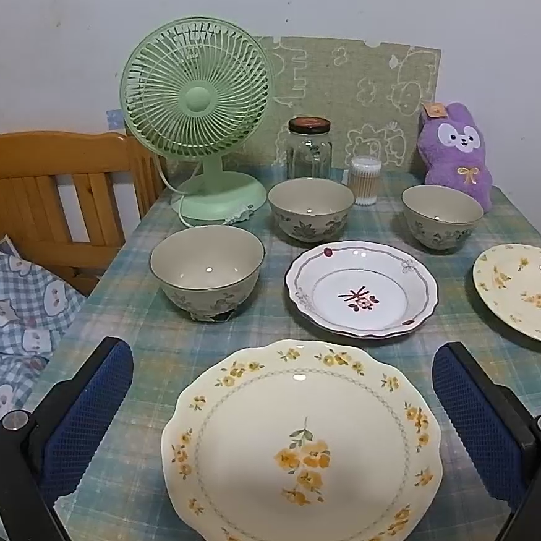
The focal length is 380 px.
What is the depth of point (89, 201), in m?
0.810
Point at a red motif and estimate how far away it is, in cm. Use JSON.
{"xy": [362, 295], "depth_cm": 44.6}
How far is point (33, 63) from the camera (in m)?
0.660
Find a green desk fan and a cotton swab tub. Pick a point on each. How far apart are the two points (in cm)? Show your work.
Green desk fan: pixel (199, 111), depth ≈ 48.6 cm
Cotton swab tub: pixel (366, 181), depth ≈ 64.5 cm
Gap in the image plane ≈ 26.8 cm
Depth gap = 64.5 − 48.6 = 15.9 cm
Total distance = √(gap in the image plane² + depth gap²) = √(26.8² + 15.9²) = 31.2 cm
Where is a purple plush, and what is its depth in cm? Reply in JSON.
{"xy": [457, 154], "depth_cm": 62.4}
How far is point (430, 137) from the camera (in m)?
0.654
